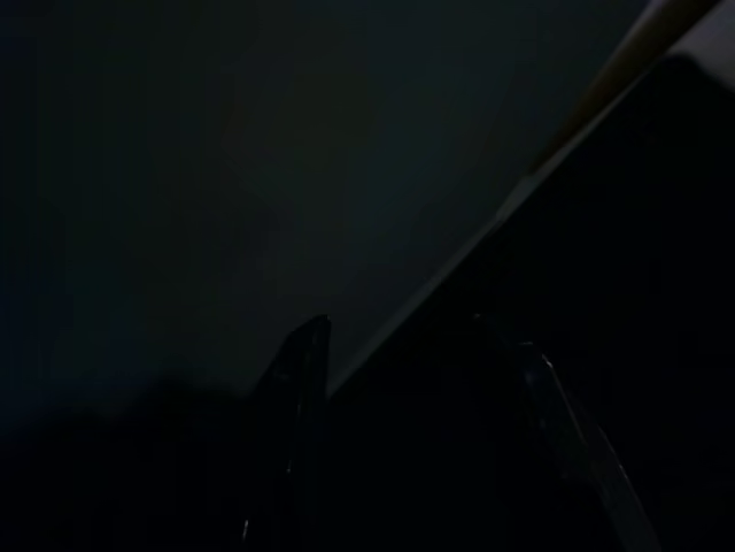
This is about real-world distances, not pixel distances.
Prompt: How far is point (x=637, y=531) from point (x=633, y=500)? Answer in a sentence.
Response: From point (x=637, y=531) to point (x=633, y=500) it is 0.4 centimeters.

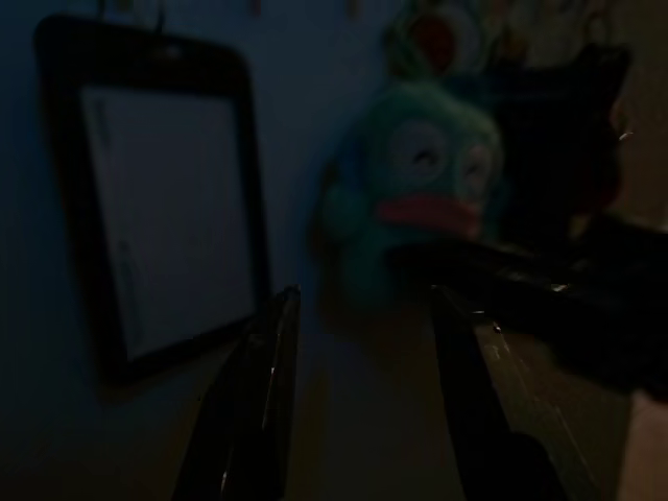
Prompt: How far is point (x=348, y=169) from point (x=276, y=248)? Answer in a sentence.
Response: From point (x=348, y=169) to point (x=276, y=248) it is 4.4 centimeters.

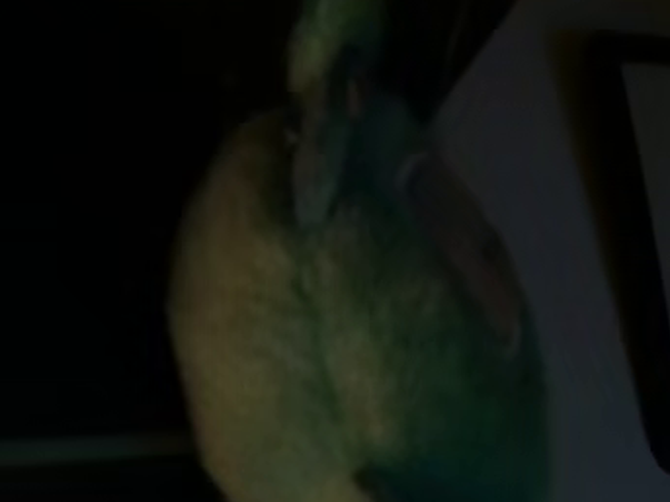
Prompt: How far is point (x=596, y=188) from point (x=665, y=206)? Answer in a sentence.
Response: From point (x=596, y=188) to point (x=665, y=206) it is 1.7 centimeters.

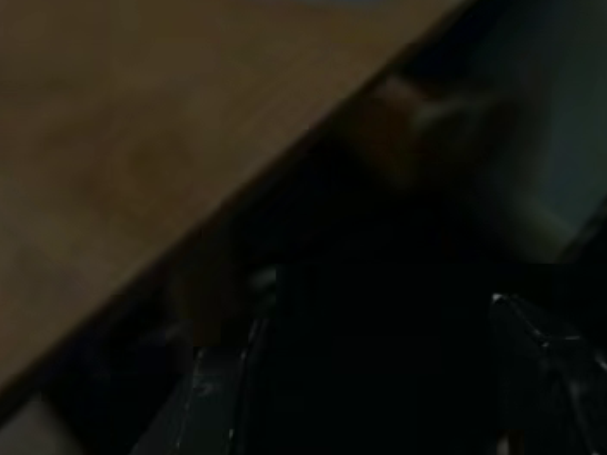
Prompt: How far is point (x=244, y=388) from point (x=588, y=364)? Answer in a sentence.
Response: From point (x=244, y=388) to point (x=588, y=364) it is 4.2 centimeters.

